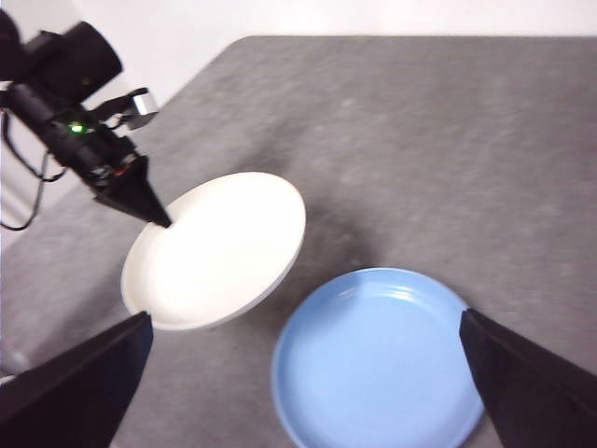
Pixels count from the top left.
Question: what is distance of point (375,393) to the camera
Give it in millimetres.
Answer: 391 millimetres

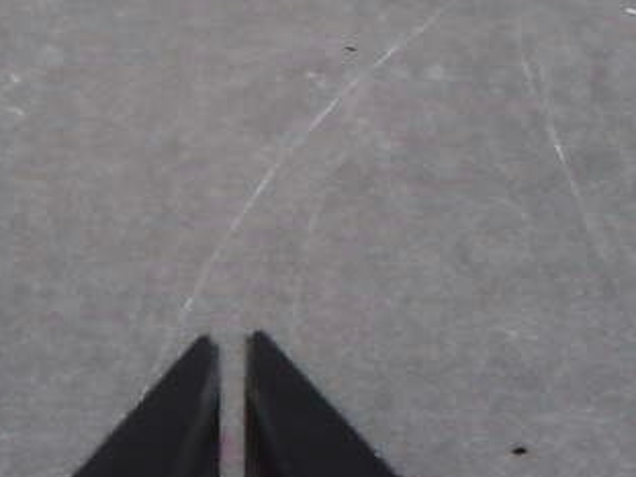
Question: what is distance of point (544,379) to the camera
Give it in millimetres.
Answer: 308 millimetres

